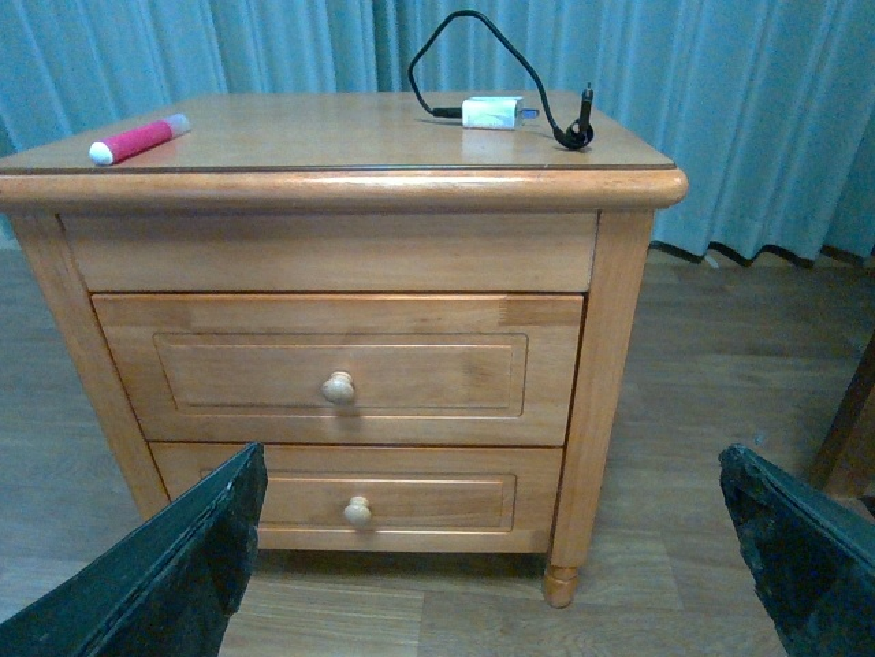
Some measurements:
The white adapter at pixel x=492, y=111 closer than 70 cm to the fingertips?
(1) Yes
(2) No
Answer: 1
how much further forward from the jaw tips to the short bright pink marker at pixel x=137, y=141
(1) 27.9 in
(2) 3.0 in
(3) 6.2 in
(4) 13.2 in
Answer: 4
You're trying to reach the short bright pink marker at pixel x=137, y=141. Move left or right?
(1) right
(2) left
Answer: 2
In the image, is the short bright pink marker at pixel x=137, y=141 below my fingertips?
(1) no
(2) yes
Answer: 1
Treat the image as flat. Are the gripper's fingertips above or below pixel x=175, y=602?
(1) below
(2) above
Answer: 2
